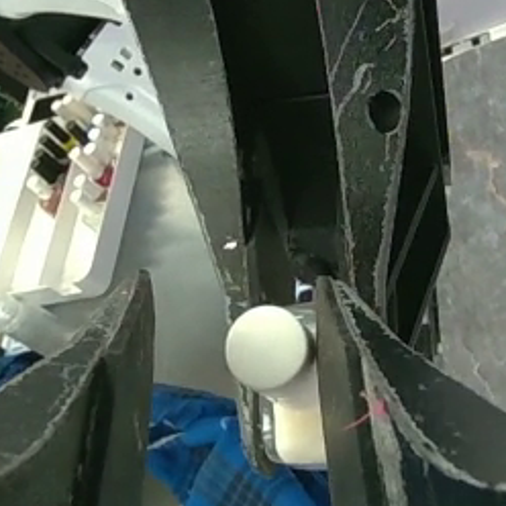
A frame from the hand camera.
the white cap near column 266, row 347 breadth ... 16 millimeters
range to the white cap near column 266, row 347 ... 150 millimeters
